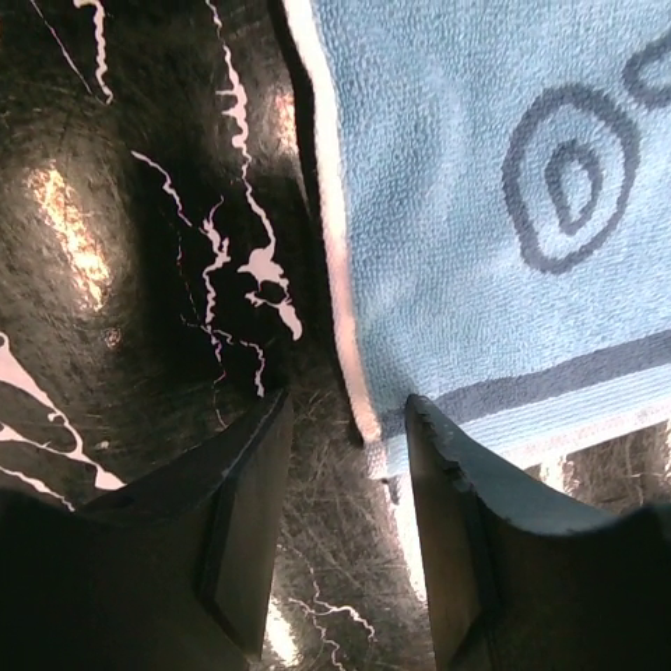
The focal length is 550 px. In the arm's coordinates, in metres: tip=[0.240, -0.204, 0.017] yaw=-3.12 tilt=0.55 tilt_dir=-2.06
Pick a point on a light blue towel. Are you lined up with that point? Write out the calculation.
Light blue towel: pixel (558, 181)
Spot straight below the gripper: (345, 408)
Offset right in the image ≈ 0.054 m
Offset up in the image ≈ 0.061 m
Image right, in the arm's axes = (cos(yaw), sin(yaw)) = (cos(-3.12), sin(-3.12)) = (-1.000, -0.022)
Image up, in the arm's axes = (-sin(yaw), cos(yaw)) = (0.022, -1.000)
Move = offset right × image right + offset up × image up = 0.054 × (-1.000, -0.022) + 0.061 × (0.022, -1.000) = (-0.053, -0.062) m
New position = tip + move = (0.240, -0.204) + (-0.053, -0.062) = (0.187, -0.266) m
Distance to move = √((-0.053)² + (-0.062)²) = 0.082 m
Lined up (within 0.02 m)? 0.082 ≥ 0.02, so no
